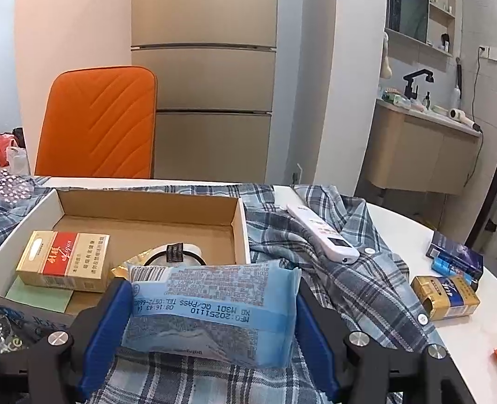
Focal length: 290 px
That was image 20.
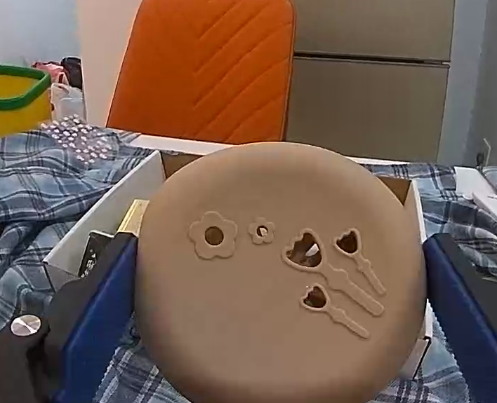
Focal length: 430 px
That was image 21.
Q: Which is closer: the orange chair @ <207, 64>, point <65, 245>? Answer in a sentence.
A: Pretty sure it's point <65, 245>.
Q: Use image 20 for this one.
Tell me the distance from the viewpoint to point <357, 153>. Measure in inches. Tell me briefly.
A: 48.9 inches, roughly.
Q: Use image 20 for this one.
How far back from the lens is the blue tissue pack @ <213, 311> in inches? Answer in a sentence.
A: Its depth is about 3.9 inches.
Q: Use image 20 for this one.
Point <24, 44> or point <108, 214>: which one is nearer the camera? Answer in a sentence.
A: Point <108, 214> is in front.
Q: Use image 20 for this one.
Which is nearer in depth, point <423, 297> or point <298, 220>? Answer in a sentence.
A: Pretty sure it's point <423, 297>.
